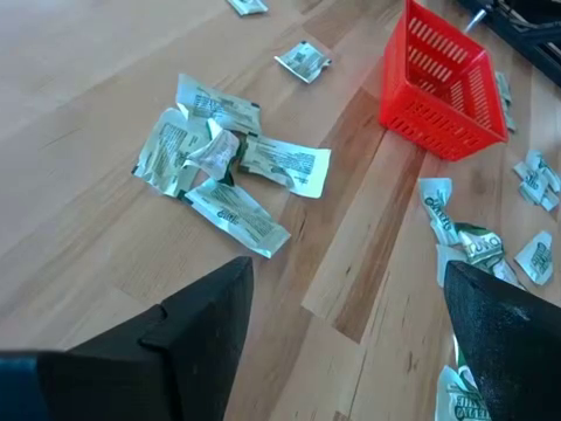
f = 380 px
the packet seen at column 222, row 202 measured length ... 6.0 cm
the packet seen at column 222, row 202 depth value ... 22.8 cm
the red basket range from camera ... 31.5 cm
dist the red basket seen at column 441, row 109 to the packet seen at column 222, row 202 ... 19.9 cm
